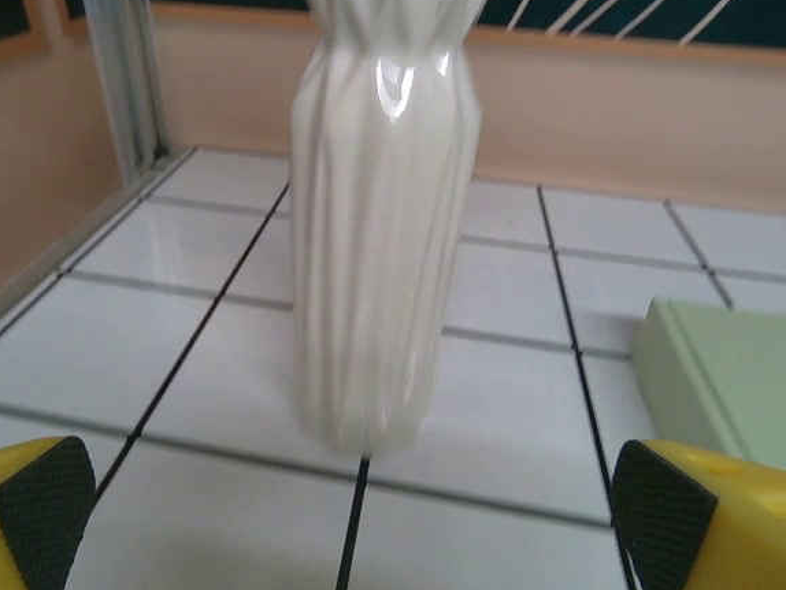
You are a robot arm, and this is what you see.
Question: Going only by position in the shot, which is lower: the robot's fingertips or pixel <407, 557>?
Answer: pixel <407, 557>

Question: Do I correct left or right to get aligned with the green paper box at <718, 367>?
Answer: right

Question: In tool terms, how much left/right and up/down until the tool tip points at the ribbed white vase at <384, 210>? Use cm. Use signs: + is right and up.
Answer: [+0.9, +1.7]

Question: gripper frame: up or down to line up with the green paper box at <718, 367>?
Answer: down

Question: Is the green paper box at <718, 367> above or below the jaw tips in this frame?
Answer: above

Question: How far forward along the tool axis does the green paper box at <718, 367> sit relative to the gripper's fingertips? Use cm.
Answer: 11.2

